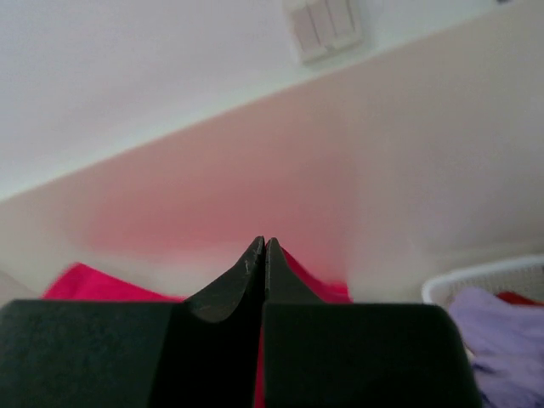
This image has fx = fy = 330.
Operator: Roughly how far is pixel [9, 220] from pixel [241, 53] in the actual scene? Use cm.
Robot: Around 57.6 centimetres
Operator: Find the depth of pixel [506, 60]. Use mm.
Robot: Around 386 millimetres
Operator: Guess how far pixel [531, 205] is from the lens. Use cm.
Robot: Around 52.7 centimetres
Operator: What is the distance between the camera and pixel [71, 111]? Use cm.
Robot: Around 53.6 centimetres
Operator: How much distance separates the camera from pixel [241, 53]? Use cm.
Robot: Around 46.7 centimetres
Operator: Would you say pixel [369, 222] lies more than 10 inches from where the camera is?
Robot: Yes
